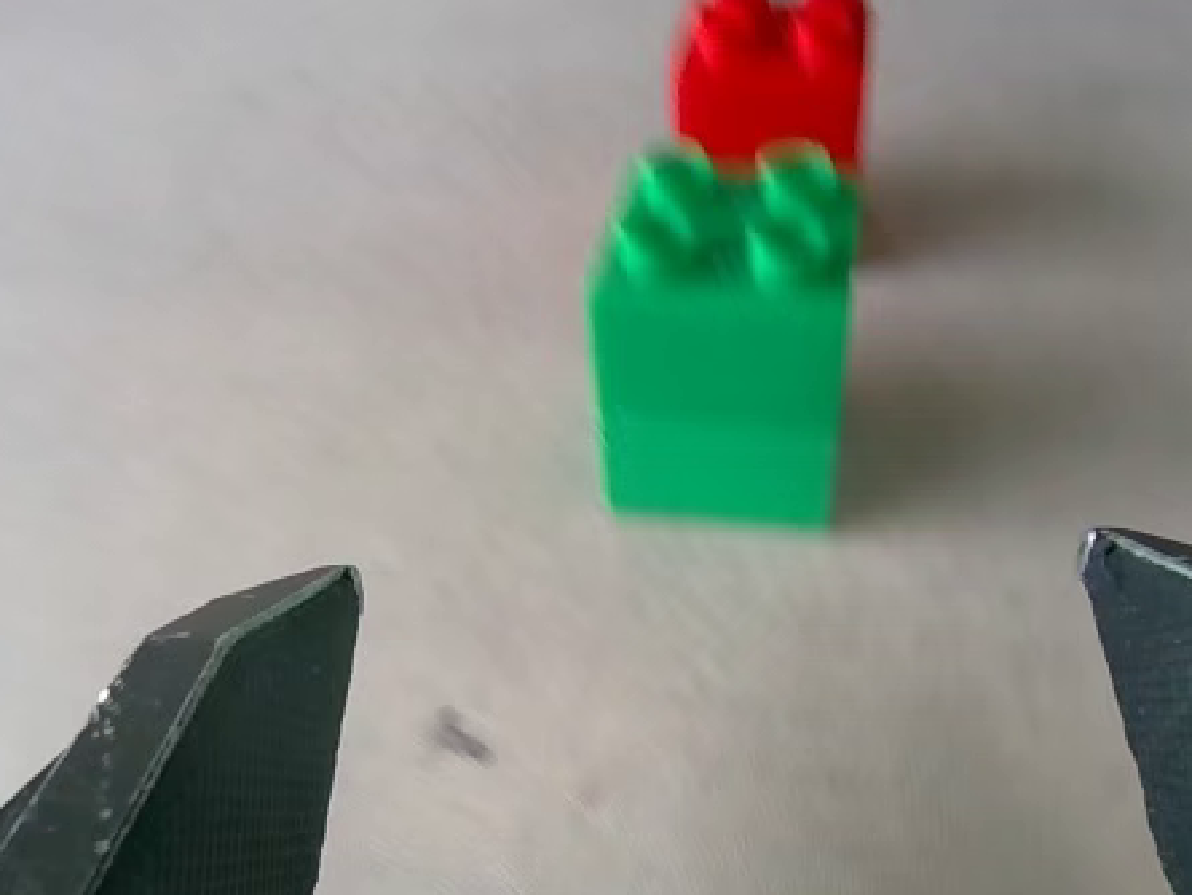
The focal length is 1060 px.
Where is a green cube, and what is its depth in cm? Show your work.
Pixel: (724, 277)
Opposite edges: (705, 514), (729, 177)
Size in the image = √((729 - 705)² + (514 - 177)²) = 338 px
Real size ≈ 5.6 cm
Depth = focal length · real size / size in the image = 1060 · 5.6 / 338 = 17.6 cm
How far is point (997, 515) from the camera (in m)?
0.179
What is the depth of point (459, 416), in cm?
20.4
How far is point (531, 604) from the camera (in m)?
0.174
